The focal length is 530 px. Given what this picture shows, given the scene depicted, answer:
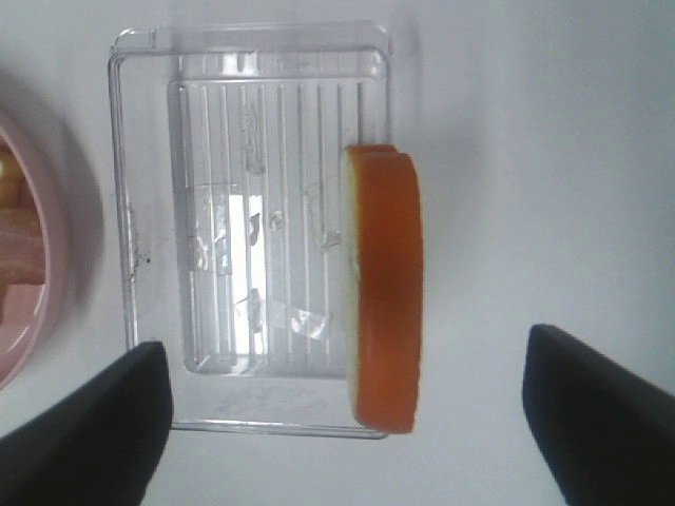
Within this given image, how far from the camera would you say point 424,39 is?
27.6 cm

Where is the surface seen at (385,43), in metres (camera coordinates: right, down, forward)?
(0.025, -0.099, 0.277)

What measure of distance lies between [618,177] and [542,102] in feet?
0.18

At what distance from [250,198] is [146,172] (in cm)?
6.2

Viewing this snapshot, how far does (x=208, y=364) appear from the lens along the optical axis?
31.0cm

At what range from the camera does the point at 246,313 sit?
0.30 metres

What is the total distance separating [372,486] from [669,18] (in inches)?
11.57

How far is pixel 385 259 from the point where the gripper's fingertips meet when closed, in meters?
0.05

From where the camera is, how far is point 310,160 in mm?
289

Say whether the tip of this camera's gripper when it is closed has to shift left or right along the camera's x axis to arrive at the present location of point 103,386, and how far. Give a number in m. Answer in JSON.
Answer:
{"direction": "left", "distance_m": 0.042}

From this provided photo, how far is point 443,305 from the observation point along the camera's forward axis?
0.952 ft

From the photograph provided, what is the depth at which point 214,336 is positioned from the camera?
12.13 inches

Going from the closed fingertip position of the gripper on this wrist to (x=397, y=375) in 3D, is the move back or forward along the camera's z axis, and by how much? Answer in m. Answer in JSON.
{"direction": "forward", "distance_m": 0.043}

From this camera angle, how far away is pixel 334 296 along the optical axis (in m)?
0.30

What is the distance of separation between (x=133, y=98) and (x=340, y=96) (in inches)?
4.56

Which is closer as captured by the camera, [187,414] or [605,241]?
[605,241]

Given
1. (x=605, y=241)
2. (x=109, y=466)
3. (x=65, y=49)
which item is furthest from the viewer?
(x=65, y=49)

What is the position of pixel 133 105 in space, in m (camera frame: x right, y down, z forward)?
(-0.114, -0.071, 0.297)

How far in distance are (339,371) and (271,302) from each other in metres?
0.06

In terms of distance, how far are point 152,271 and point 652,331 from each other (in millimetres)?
275

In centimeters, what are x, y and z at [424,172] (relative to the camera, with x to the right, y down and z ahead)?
(4.6, -3.3, 28.3)

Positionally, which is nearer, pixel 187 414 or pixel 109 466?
pixel 109 466

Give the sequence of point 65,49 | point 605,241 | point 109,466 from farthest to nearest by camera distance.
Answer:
point 65,49
point 605,241
point 109,466

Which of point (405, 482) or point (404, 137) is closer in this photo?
point (404, 137)

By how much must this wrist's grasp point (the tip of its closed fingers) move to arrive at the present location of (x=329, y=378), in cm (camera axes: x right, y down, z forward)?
(-0.5, 5.2, 18.2)

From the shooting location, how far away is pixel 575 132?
27.3 cm

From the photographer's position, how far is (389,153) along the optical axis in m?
0.18
